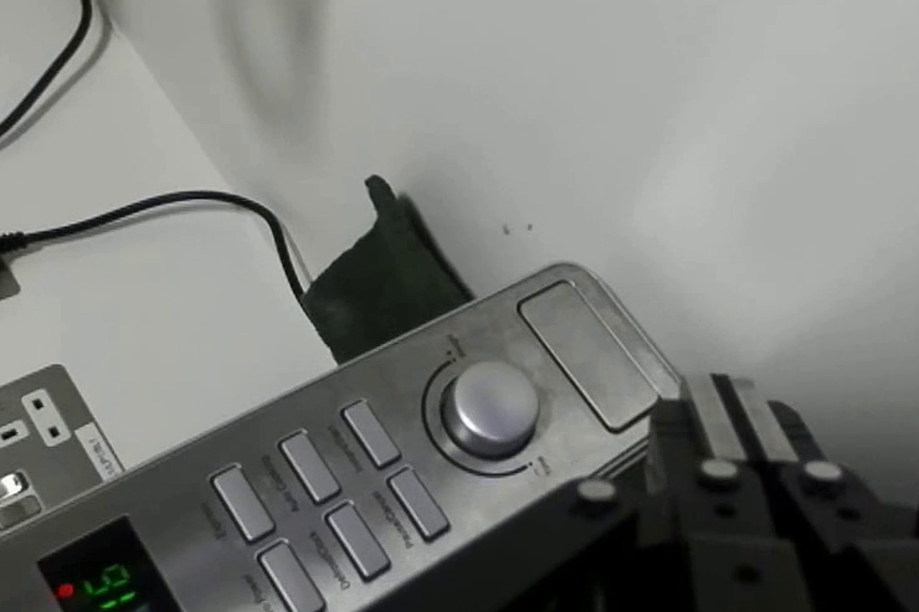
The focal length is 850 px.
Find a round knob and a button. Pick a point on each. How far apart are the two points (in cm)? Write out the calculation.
Round knob: pixel (491, 397), depth ≈ 27.6 cm
Button: pixel (292, 584), depth ≈ 24.1 cm
Difference in the image plane ≈ 7.5 cm
Depth difference = 27.6 - 24.1 = 3.5 cm
Total distance = sqrt(difference in the image plane^2 + depth difference^2) = sqrt(7.5^2 + 3.5^2) = 8.3 cm
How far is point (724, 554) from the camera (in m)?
0.101
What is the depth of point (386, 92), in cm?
41.8
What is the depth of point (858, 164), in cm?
24.3
